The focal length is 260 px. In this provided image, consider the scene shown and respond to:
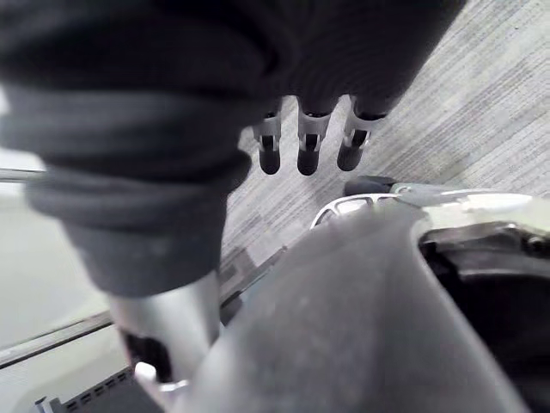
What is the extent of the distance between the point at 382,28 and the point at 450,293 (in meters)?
0.11

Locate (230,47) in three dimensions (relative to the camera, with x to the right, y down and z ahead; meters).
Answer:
(-0.007, -0.030, 0.046)

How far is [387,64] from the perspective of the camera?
2.83 inches

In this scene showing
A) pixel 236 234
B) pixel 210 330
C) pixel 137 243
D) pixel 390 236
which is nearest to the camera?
pixel 137 243

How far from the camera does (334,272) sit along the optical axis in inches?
3.92

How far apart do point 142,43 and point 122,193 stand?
1.10 inches

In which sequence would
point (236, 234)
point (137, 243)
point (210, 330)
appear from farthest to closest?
point (236, 234)
point (210, 330)
point (137, 243)

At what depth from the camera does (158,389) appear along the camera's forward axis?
84 millimetres

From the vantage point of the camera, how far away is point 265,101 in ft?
0.20

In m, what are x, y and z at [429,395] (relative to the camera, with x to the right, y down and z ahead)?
(0.040, 0.045, 0.065)

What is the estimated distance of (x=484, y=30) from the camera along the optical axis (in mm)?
488

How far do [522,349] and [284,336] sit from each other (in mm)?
93

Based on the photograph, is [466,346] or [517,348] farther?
[517,348]

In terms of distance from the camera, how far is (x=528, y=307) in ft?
0.32

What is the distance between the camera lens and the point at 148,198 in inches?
2.18

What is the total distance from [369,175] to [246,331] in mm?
585

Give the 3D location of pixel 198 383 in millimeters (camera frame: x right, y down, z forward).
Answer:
(-22, 53, 82)

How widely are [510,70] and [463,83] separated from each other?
7.7 centimetres

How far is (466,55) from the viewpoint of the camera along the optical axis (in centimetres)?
50.2

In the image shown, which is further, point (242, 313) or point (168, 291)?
point (242, 313)

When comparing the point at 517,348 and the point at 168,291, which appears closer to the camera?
the point at 168,291

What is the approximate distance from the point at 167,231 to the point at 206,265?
0.02 meters

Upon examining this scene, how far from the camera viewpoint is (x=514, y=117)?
0.47 m
